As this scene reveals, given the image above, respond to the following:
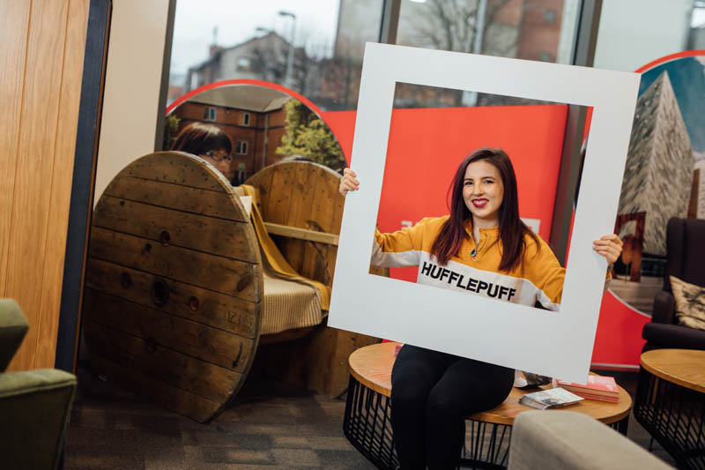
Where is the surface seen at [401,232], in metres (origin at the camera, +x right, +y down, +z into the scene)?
(0.16, -0.01, 2.04)

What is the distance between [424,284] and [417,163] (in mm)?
718

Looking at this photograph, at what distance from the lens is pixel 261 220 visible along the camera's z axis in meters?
3.21

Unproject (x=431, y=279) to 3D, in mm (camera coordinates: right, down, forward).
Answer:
(238, 133, 1935)

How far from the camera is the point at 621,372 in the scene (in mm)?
4145

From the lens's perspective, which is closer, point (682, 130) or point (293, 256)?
point (293, 256)

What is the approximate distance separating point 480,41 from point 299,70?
45.6 inches

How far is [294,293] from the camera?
289cm

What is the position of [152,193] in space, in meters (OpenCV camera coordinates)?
(-0.88, -0.18, 2.80)

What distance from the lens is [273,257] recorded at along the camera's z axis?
3.22 metres

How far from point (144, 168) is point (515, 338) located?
1.82m

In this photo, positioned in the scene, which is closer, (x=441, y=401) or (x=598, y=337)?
(x=441, y=401)

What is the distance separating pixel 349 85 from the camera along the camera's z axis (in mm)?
3787

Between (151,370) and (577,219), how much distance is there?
6.40ft

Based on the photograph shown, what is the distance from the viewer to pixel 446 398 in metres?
1.82

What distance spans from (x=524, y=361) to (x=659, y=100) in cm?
298

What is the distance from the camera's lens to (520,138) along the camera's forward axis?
232 cm

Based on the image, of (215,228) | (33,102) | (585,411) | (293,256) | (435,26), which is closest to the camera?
(33,102)

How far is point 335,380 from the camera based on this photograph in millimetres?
3162

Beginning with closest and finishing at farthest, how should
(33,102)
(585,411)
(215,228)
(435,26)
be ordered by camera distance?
1. (33,102)
2. (585,411)
3. (215,228)
4. (435,26)

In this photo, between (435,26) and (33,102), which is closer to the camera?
(33,102)

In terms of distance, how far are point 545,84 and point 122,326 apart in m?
2.13

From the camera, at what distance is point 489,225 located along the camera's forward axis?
1.92 m
